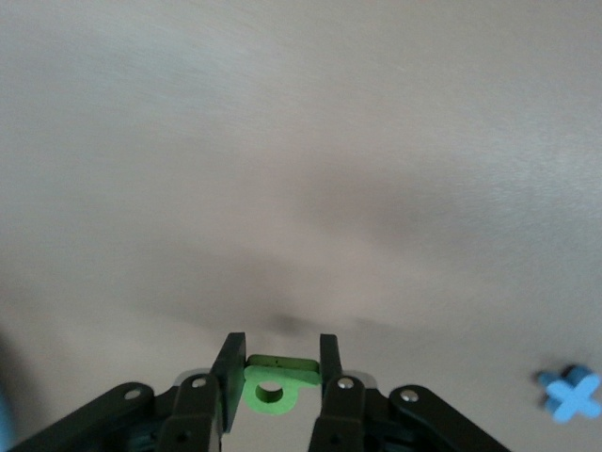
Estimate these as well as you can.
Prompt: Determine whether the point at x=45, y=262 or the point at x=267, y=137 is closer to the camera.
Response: The point at x=267, y=137

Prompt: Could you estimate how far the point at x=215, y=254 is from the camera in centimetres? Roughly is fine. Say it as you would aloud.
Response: Eighteen centimetres

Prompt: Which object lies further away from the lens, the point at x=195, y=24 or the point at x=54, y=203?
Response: The point at x=54, y=203

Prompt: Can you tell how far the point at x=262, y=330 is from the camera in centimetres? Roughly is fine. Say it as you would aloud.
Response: Nineteen centimetres

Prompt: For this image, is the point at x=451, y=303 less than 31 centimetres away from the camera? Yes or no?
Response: Yes

